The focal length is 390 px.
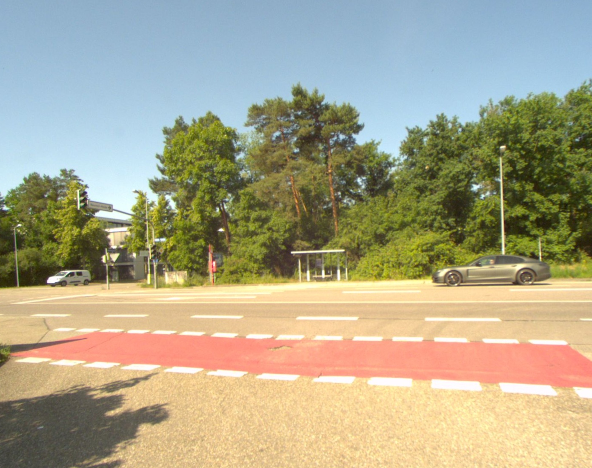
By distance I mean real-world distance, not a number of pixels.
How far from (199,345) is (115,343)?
1.86 metres

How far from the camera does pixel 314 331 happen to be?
26.9 feet

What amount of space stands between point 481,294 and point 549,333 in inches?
254

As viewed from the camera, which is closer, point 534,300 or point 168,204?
point 534,300

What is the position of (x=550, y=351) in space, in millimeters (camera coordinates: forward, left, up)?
(5682, -3922, -1808)

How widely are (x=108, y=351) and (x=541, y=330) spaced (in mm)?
8318

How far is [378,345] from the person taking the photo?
22.1 feet

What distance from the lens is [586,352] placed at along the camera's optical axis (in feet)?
18.3

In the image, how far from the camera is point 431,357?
572 cm

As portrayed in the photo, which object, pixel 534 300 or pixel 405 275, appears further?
pixel 405 275

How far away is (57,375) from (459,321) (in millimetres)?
7857

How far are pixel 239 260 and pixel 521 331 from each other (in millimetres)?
27868

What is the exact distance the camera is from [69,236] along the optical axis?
157 ft

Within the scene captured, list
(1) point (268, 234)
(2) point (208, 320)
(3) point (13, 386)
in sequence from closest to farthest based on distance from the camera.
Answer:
(3) point (13, 386)
(2) point (208, 320)
(1) point (268, 234)

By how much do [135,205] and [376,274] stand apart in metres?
45.7

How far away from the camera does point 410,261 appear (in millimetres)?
27437

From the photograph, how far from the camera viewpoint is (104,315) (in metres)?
12.2

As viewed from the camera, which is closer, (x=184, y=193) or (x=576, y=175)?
(x=576, y=175)

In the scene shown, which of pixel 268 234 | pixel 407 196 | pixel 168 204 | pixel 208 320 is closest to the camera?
pixel 208 320

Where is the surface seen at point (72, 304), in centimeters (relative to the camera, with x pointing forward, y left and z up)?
(1624, 934, -298)

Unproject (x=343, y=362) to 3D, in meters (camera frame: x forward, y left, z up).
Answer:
(5.81, -0.74, -1.99)

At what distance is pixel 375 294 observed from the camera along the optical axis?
49.9 feet

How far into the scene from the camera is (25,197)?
6181 cm
